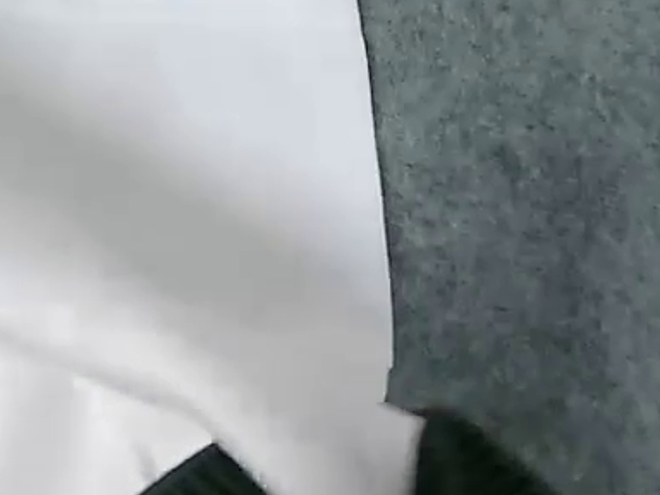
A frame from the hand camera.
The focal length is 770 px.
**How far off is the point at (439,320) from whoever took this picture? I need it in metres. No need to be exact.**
0.21

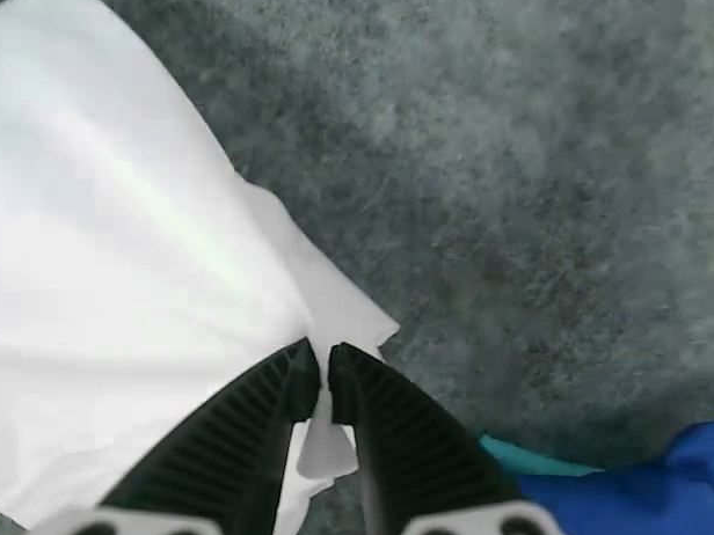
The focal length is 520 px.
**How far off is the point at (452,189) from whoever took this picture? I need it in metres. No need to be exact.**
0.20

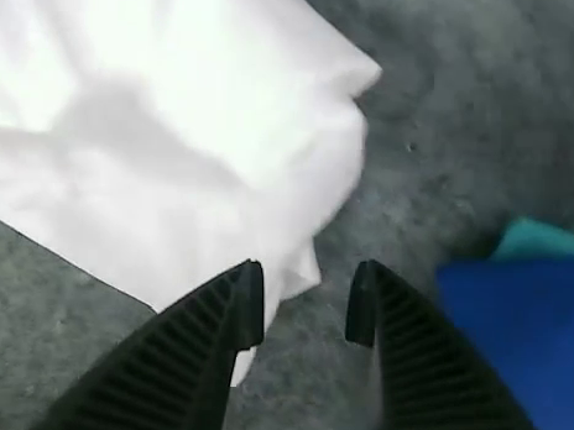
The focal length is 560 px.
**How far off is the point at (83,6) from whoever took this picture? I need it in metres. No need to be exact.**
0.17

